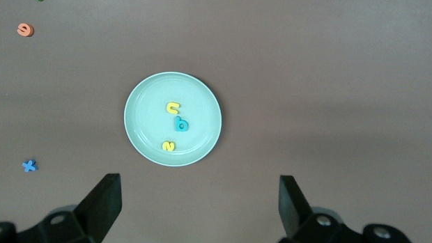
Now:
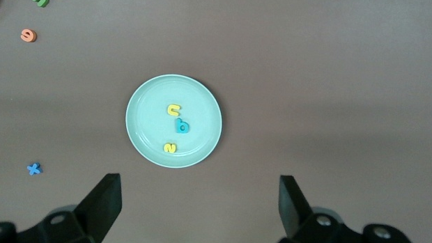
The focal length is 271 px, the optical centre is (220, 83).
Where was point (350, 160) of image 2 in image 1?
[349, 160]
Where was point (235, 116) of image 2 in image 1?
[234, 115]
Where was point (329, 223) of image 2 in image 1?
on the gripper
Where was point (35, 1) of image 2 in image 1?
out of view
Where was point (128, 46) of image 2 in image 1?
[127, 43]
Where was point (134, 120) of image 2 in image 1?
[132, 117]
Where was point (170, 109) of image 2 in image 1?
[169, 107]
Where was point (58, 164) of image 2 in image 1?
[54, 161]
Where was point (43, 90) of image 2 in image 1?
[40, 85]
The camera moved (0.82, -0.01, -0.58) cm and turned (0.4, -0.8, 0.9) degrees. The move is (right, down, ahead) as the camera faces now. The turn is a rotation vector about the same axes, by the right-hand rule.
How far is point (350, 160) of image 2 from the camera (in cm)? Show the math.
In image 1: (349, 160)
Lens distortion: small
With the camera's turn undone = (349, 160) rotated by (-0.4, 0.8, -0.9) degrees = (355, 160)
Shift in x = 355 − 350 = 5 px, too small to triangulate
Depth ≈ 57.7 cm
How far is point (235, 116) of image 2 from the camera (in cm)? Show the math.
In image 1: (234, 115)
Lens distortion: small
With the camera's turn undone = (234, 115) rotated by (-0.4, 0.8, -0.9) degrees = (238, 117)
Shift in x = 238 − 235 = 3 px, too small to triangulate
Depth ≈ 57.2 cm
